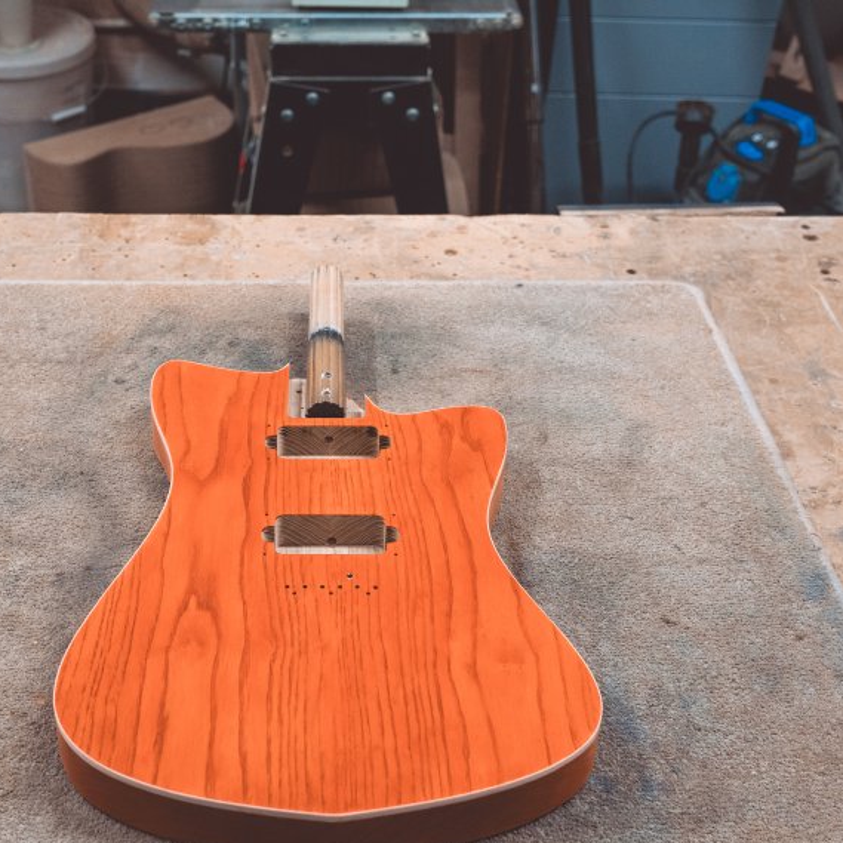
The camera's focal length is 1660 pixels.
(1) What distance is the electric guitar body seen at (x=320, y=630) from the camera at? No need to be exact. Don't use digits.
Solution: One hundred fifteen centimetres.
(2) Report the depth value at the lumber offcut seen at (x=138, y=163). No need to be exact. Don't use digits.
Solution: Two hundred twenty-eight centimetres.
(3) Check whether the spot at (x=458, y=68) lies at a greater depth than the spot at (x=745, y=437). Yes or no?
Solution: Yes.
